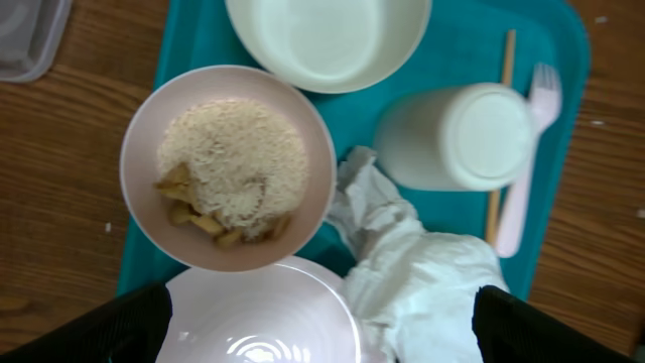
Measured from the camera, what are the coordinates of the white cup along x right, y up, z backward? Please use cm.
(6.7, 2.1, -16.6)

